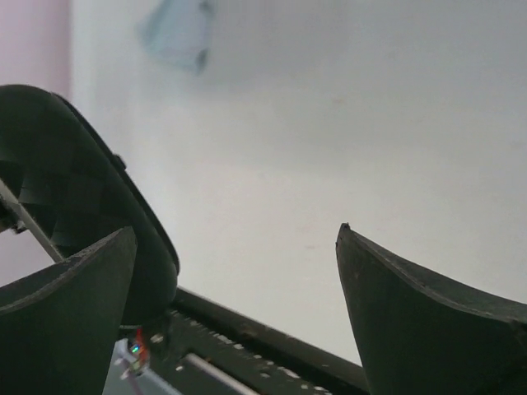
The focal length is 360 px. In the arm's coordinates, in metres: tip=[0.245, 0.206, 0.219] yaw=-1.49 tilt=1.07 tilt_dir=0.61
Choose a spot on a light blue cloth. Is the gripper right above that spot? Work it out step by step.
Light blue cloth: pixel (175, 28)
Where the gripper would land: (400, 211)
Offset right in the image ≈ -0.285 m
Offset up in the image ≈ 0.232 m
Image right, in the arm's axes = (cos(yaw), sin(yaw)) = (cos(-1.49), sin(-1.49)) = (0.081, -0.997)
Image up, in the arm's axes = (-sin(yaw), cos(yaw)) = (0.997, 0.081)
Move = offset right × image right + offset up × image up = -0.285 × (0.081, -0.997) + 0.232 × (0.997, 0.081) = (0.208, 0.303) m
New position = tip + move = (0.245, 0.206) + (0.208, 0.303) = (0.453, 0.509) m
Distance to move = √(0.208² + 0.303²) = 0.368 m
Lined up (within 0.02 m)? 0.368 ≥ 0.02, so no
